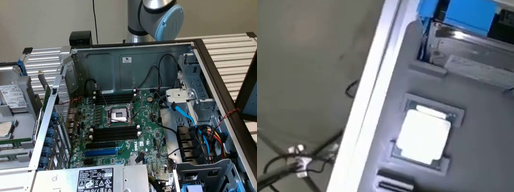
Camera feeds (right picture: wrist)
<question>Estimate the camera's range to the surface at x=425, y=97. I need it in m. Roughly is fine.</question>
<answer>Estimated at 0.35 m.</answer>
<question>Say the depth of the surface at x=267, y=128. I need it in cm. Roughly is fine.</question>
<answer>The camera is 126 cm from the surface at x=267, y=128.</answer>
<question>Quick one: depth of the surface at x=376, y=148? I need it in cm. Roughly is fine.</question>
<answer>That's 35 cm.</answer>
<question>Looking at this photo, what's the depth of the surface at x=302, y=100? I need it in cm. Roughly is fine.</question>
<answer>125 cm or so.</answer>
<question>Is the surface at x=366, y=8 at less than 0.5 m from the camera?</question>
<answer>no</answer>
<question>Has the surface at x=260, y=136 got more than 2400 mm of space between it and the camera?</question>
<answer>no</answer>
